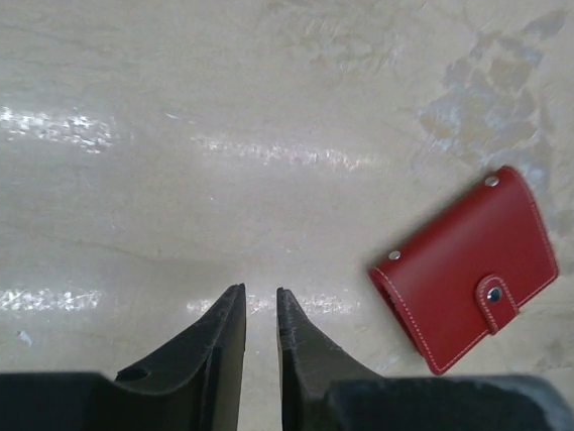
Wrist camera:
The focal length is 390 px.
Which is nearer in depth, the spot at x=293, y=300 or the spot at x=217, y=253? The spot at x=293, y=300
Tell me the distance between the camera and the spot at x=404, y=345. Approx. 23.7 cm
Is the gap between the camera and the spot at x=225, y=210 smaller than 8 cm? No
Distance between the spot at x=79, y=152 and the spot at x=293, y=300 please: Approx. 12.2 cm
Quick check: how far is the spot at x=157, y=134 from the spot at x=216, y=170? Approx. 3.2 cm
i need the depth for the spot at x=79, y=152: Approx. 17.7 cm
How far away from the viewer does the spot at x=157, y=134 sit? Approx. 18.5 cm
